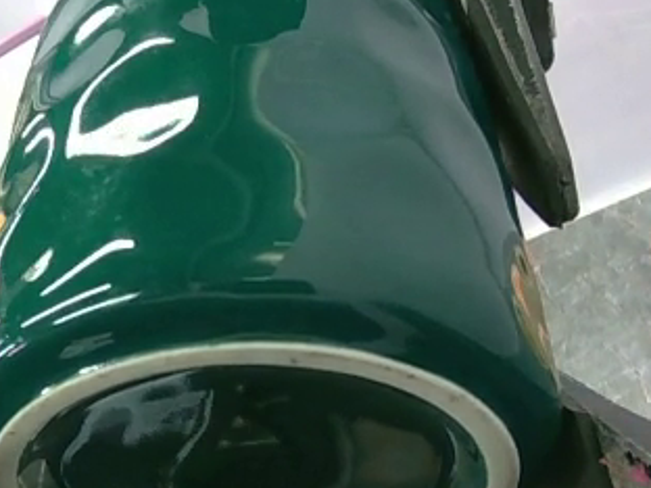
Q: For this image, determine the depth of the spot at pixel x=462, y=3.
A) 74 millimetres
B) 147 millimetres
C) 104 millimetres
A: B) 147 millimetres
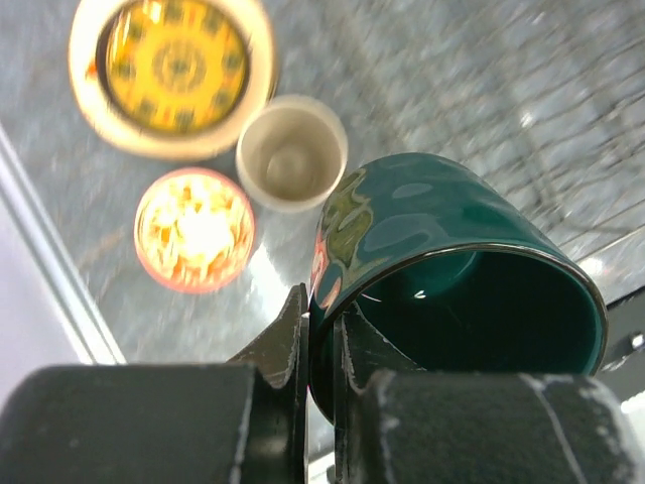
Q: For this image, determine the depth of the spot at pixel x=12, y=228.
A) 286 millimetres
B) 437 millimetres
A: B) 437 millimetres
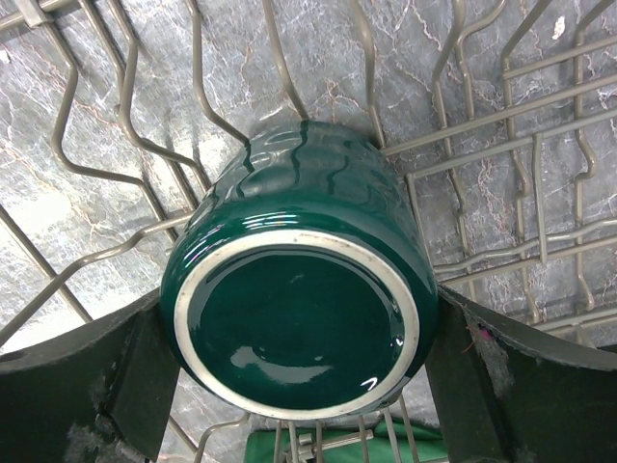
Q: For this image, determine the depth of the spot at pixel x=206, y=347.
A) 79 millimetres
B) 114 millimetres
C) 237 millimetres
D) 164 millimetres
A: B) 114 millimetres
